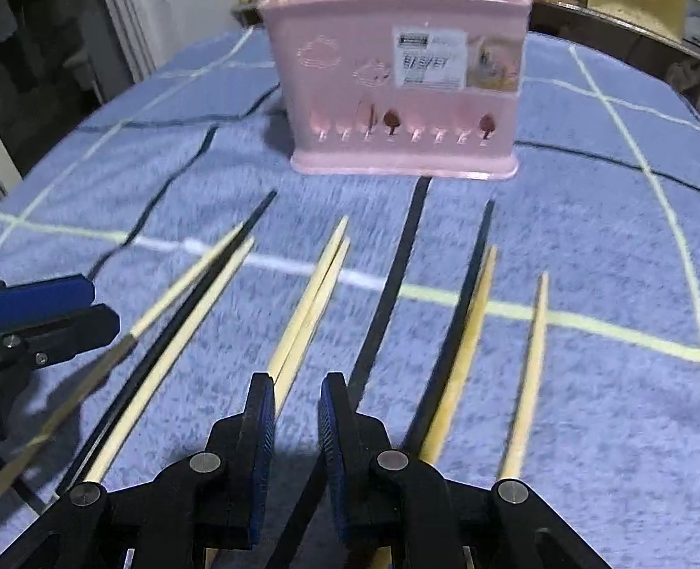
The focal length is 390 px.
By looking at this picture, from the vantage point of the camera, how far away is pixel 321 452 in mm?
128

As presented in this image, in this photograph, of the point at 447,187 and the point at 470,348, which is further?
the point at 447,187

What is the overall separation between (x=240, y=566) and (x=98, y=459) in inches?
2.90

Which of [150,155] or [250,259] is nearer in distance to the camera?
[250,259]

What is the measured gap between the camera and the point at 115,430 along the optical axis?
13.3cm

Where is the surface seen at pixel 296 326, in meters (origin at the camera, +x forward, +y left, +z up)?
(0.162, 0.022, -0.017)

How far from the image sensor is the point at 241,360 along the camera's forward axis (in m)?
0.155

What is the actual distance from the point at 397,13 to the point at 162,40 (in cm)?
114.0

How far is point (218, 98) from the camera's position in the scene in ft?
1.139

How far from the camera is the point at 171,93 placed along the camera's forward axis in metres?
0.388

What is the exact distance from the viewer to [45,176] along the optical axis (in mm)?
303

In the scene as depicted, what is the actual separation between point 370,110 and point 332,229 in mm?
73

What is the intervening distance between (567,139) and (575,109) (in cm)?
7.5

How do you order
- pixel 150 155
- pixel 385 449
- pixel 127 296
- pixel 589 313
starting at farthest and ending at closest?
pixel 150 155
pixel 127 296
pixel 589 313
pixel 385 449

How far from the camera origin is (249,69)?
1.313 ft

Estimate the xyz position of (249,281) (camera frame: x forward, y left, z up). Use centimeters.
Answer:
(18.3, 4.7, 0.1)

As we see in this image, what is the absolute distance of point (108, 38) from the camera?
4.103ft

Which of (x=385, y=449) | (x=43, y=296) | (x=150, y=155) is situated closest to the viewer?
(x=385, y=449)

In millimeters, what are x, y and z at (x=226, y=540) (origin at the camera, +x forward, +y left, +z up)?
(60, 21, -48)

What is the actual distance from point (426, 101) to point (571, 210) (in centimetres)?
10.2

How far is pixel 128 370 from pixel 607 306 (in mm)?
221

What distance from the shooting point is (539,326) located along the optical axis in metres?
0.151

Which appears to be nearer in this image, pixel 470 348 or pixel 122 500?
pixel 122 500
